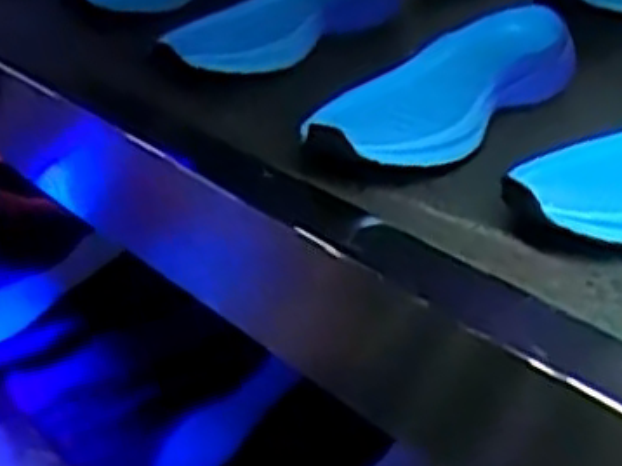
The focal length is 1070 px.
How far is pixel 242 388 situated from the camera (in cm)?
114.7

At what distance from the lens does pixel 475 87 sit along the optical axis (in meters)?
0.689

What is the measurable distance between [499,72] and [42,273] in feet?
2.985

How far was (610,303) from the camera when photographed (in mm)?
506

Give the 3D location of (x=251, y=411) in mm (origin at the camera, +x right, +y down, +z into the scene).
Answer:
(-64, 189, 1145)

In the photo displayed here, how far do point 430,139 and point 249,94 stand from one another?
0.724ft

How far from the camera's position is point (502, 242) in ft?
1.843

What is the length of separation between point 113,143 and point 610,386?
1.678ft

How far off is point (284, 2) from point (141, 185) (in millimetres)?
197

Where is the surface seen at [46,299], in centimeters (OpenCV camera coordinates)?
(-34.4, 8.6, 139.9)

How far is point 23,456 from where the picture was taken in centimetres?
115.1

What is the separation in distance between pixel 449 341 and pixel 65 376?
0.580m

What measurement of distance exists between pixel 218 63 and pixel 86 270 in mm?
678

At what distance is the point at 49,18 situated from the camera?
109.8 centimetres

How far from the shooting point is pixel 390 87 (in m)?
0.702

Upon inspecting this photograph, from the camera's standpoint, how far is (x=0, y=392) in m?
1.187

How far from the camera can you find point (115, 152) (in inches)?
33.49

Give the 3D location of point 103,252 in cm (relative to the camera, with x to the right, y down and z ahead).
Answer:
(-27.1, 2.6, 140.4)
